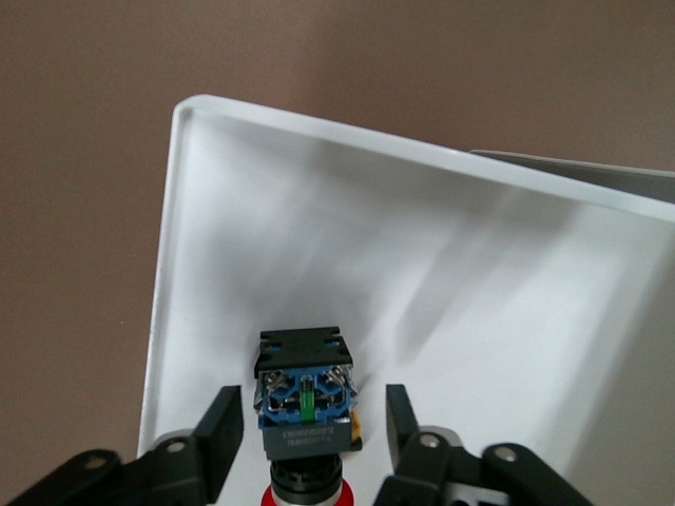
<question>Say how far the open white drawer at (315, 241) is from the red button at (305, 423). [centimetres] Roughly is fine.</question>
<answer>Estimated: 7 centimetres.</answer>
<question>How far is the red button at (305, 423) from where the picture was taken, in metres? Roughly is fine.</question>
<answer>About 0.15 metres.</answer>
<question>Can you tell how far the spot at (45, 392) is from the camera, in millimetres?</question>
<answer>309 millimetres or so.</answer>
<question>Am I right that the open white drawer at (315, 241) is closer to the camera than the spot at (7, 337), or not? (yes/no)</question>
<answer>Yes.</answer>
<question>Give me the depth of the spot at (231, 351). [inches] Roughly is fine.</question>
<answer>Close to 6 inches.</answer>
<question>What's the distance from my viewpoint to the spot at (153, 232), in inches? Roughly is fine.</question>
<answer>Roughly 11 inches from the viewpoint.</answer>
